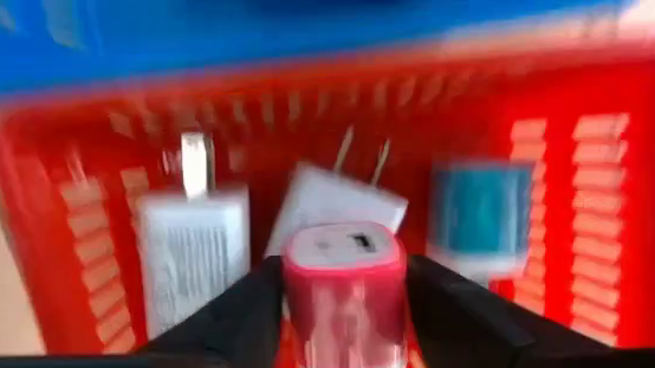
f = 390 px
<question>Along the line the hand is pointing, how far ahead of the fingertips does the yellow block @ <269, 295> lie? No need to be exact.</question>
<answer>This photo doesn't show any yellow block.</answer>
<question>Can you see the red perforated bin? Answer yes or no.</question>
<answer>Yes</answer>
